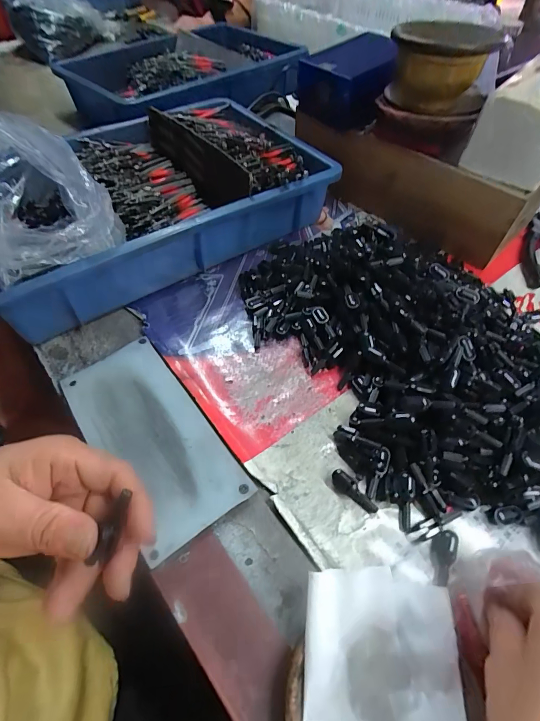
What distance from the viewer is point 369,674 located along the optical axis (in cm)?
22.4

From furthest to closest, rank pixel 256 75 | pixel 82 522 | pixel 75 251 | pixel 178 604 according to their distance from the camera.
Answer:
1. pixel 256 75
2. pixel 75 251
3. pixel 178 604
4. pixel 82 522

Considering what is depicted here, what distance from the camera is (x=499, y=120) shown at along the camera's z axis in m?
0.365

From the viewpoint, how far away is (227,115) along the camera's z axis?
584 mm

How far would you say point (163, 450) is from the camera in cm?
30.8

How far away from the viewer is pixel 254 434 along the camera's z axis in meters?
0.326

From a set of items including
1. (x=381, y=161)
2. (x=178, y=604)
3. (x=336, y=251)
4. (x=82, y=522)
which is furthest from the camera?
(x=381, y=161)

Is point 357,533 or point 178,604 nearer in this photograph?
point 178,604

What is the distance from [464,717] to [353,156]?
0.585 metres

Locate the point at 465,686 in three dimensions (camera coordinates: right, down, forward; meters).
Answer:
(0.118, 0.197, 0.218)

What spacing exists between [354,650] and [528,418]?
0.230 meters

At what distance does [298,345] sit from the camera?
38.8 cm

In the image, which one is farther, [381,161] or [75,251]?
[381,161]

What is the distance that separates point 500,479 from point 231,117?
0.622 meters

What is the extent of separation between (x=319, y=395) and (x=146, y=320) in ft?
0.677

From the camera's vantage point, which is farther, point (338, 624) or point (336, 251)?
point (336, 251)

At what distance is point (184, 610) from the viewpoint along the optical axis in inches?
9.74

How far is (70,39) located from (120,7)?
1.661 ft

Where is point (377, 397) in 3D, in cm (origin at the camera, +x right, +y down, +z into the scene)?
(9.8, 3.3, 32.8)

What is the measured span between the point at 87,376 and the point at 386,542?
305mm

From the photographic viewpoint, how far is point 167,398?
339 mm

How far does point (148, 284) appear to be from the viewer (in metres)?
0.412

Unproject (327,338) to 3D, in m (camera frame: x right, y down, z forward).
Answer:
(0.060, -0.022, 0.372)
